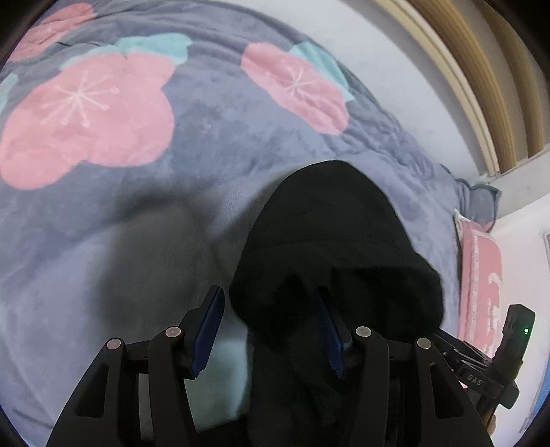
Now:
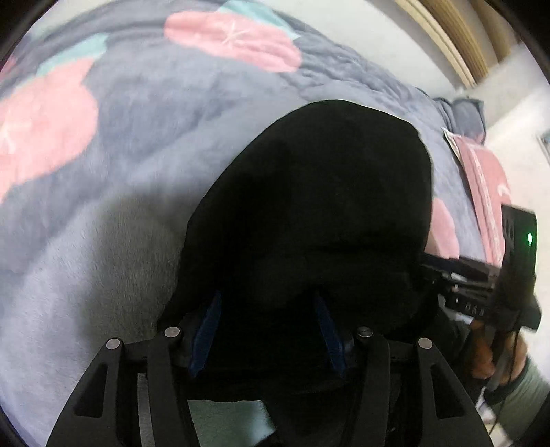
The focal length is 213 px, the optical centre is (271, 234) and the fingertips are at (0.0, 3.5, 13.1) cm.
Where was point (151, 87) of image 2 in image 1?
[222, 123]
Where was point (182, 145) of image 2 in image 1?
[237, 186]
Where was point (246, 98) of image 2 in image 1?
[293, 158]
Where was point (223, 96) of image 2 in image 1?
[276, 151]
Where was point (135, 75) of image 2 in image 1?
[212, 105]
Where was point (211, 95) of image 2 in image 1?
[267, 148]
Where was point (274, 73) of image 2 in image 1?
[321, 134]
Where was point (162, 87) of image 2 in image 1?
[231, 127]
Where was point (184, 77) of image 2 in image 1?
[250, 124]
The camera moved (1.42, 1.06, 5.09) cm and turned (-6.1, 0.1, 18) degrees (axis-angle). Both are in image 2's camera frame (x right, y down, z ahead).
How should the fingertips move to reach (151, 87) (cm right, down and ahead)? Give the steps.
Same point in image 1: (222, 123)
Lens distortion: too large to triangulate
Depth by eye ≈ 11.9 cm
Right of the camera ≈ -9.5 cm
Down from the camera ≈ -11.7 cm
Offset = (right, down, depth) − fingertips = (-9.5, -11.7, 11.9) − (0.0, 3.5, 13.1) = (-9.5, -15.2, -1.2) cm
Between the fingers? no
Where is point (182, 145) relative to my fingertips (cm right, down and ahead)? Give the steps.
Same point in image 1: (237, 186)
Lens distortion: too large to triangulate
Depth by eye ≈ 12.2 cm
Right of the camera ≈ -5.8 cm
Down from the camera ≈ -5.8 cm
Offset = (right, down, depth) − fingertips = (-5.8, -5.8, 12.2) − (0.0, 3.5, 13.1) = (-5.8, -9.3, -0.9) cm
Between the fingers? no
